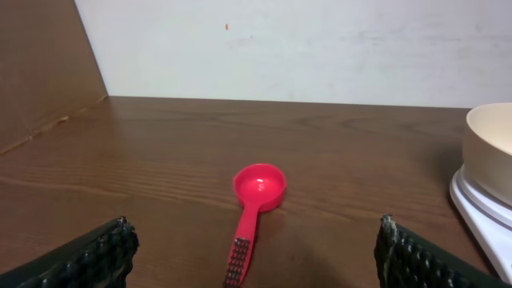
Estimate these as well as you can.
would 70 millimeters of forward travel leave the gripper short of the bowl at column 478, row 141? yes
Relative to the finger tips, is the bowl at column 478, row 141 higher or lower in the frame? higher
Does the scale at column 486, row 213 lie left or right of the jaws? right
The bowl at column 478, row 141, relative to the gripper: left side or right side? right
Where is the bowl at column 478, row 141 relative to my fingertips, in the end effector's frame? right: 222 millimeters; down: 38 millimeters; forward: 163 millimeters
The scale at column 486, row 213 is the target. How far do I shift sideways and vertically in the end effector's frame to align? right: 241 millimeters; down: 112 millimeters
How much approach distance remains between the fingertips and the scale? 142 millimeters
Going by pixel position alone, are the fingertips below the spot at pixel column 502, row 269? no
